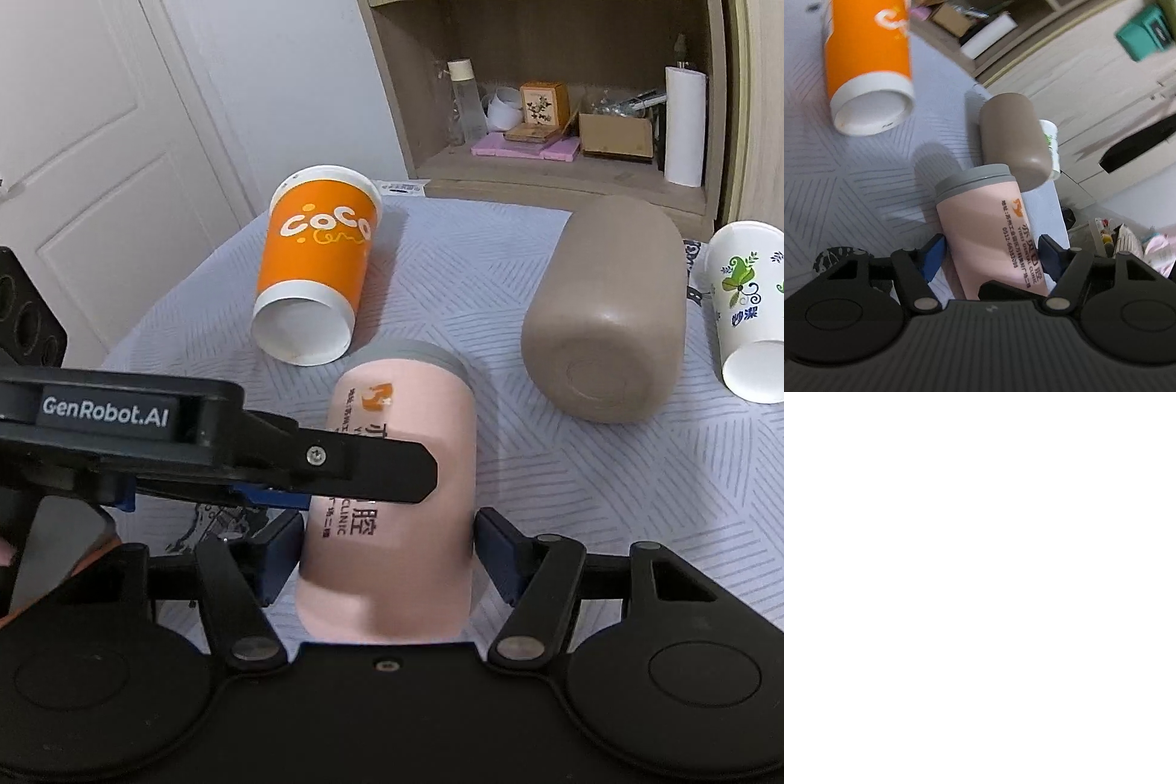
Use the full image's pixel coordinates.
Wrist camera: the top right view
Operator: Distance between the brown cup at 1014,135 and the orange paper cup at 867,75 please
Use cm.
Robot: 15.4 cm
Operator: Distance between the spot at pixel 870,167 and the spot at pixel 844,52 please
Use cm.
Robot: 8.5 cm
Operator: Distance between the spot at pixel 1105,122 and the spot at pixel 1069,161 please
Use cm.
Robot: 25.3 cm
Operator: Distance between the spot at pixel 1125,101 and the spot at pixel 856,251 please
Use cm.
Robot: 84.1 cm
